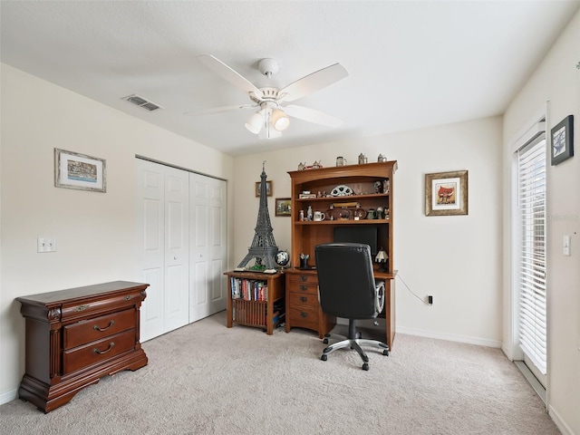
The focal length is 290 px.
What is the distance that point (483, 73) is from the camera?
2271 millimetres

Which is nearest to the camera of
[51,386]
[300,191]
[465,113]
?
[51,386]

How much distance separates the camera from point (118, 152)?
299 cm

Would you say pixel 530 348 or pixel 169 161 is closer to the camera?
pixel 530 348

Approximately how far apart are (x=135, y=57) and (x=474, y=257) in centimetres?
366

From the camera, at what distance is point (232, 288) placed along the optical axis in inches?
148

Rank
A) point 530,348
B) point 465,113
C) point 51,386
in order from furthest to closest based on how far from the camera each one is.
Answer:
point 465,113 → point 530,348 → point 51,386

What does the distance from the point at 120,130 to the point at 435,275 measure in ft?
12.4

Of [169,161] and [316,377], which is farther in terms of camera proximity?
[169,161]

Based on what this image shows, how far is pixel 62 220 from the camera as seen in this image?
2490mm

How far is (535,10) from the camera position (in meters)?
1.62

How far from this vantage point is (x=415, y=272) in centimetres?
348

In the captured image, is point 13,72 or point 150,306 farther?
point 150,306

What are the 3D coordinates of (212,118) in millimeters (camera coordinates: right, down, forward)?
(-843, -1079, 3184)

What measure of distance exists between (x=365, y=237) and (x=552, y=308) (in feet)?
6.16

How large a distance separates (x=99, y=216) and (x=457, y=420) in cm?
332

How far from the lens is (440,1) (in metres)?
1.56

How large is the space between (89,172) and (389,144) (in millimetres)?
3276

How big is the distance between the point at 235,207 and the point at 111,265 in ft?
7.00

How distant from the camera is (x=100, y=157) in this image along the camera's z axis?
2.81 meters

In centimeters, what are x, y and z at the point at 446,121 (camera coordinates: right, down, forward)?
(175, -107, 328)

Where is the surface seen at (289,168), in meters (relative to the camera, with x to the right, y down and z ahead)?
(-0.01, -0.73, 4.31)

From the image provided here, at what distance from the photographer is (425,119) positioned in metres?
3.20
